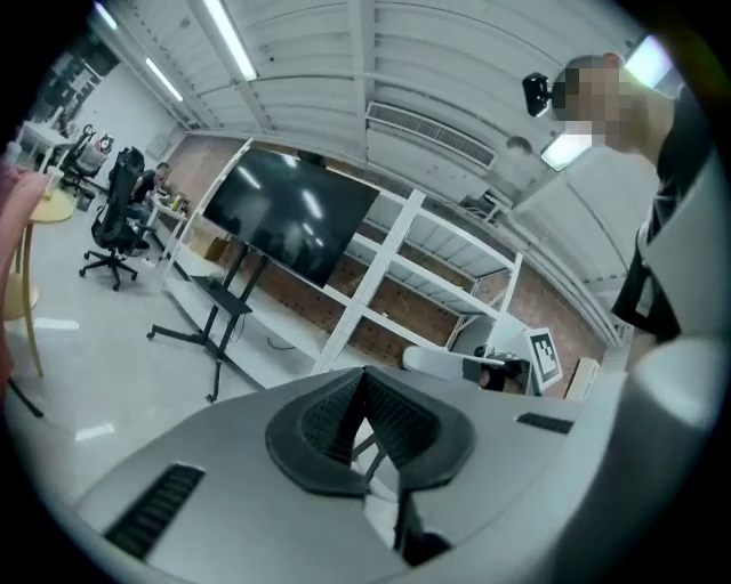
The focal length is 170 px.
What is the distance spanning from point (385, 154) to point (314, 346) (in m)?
2.02

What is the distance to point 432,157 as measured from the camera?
52.73 inches

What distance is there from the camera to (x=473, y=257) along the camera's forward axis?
1.33m

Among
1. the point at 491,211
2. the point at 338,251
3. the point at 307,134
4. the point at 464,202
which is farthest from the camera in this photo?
the point at 307,134

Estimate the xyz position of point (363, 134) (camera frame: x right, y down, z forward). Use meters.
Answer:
(0.013, -1.907, 1.696)

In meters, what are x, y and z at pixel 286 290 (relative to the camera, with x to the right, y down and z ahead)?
(-0.846, 0.018, 1.810)

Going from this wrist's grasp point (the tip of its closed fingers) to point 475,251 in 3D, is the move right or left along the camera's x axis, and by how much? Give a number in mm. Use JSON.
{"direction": "right", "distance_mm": 902}

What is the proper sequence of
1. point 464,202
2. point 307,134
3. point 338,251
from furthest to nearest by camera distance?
point 307,134 → point 464,202 → point 338,251

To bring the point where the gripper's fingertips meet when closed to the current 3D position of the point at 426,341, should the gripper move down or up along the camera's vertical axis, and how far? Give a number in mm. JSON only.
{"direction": "down", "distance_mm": 295}

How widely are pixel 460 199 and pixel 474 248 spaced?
2.671 feet

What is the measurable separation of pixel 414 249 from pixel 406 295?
1.689ft

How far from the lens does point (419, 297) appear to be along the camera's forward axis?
1724 mm

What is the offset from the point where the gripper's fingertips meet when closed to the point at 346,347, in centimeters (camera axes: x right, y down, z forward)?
(-15.8, 49.7, 144.6)

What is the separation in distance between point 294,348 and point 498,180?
112.14 inches

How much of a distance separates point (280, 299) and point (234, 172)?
1.30 m

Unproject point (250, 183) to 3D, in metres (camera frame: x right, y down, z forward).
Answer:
(-0.820, -0.777, 1.015)

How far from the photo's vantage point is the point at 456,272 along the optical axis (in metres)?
1.73

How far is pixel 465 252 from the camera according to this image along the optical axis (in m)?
1.35

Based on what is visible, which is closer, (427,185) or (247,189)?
(247,189)

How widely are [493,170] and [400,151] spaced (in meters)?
1.01

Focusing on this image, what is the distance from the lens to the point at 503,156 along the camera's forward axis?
3.698 feet

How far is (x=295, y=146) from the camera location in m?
2.08

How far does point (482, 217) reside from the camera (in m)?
1.65

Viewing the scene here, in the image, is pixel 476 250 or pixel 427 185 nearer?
pixel 476 250

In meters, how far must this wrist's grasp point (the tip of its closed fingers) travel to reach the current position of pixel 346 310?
1.01

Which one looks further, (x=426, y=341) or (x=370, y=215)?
(x=370, y=215)

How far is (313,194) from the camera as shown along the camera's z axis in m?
0.99
